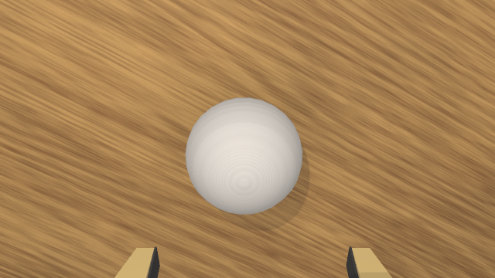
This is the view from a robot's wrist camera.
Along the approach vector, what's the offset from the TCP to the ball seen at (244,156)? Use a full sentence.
Looking down the gripper's axis, the fingertips are behind the ball seen at (244,156) by 7.9 centimeters.
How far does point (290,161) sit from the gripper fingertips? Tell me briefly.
Distance from the fingertips to point (290,161): 9.2 centimeters.
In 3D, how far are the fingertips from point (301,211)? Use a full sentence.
Measured at the fingertips, my distance to point (301,211) is 16.6 centimeters.
